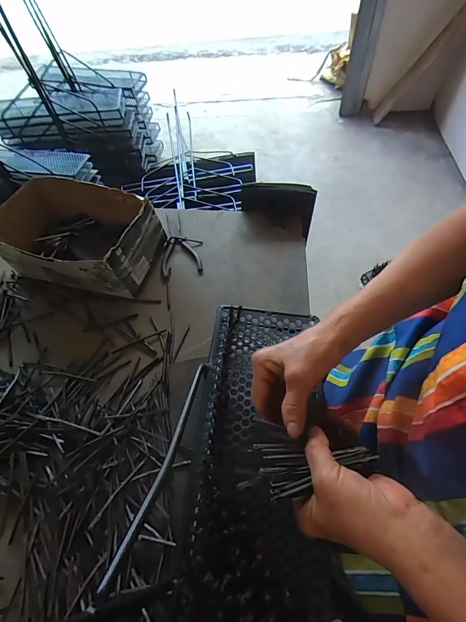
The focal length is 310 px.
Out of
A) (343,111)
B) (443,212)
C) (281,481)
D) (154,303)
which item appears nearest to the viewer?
(281,481)

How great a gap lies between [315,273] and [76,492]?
1.092 metres

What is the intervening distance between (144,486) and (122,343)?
233 mm

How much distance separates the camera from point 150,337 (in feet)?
1.763

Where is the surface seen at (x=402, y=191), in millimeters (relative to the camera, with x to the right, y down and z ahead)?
(828, -587, 1524)

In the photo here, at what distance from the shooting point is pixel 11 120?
153.6cm

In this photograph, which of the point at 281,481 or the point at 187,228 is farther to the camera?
the point at 187,228

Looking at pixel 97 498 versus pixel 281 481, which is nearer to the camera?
pixel 281 481

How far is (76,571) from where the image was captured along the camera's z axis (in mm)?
356

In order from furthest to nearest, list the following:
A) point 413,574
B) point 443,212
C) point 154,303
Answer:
point 443,212 > point 154,303 > point 413,574

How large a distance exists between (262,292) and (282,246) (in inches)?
4.85

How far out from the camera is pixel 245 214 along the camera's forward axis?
709 millimetres

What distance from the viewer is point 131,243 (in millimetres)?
546

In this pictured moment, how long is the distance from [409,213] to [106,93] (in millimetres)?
1690

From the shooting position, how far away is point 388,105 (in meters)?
1.765

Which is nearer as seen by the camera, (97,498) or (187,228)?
(97,498)

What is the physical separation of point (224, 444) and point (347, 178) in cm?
165.1

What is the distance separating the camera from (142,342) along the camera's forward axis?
0.534 m

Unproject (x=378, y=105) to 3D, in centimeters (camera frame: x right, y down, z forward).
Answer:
(87.0, -122.6, 185.9)

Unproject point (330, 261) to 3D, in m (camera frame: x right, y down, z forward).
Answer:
(0.415, -0.208, 1.321)

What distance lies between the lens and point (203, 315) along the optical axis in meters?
0.551

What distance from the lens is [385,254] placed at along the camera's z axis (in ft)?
4.351

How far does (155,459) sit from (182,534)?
9.6 cm
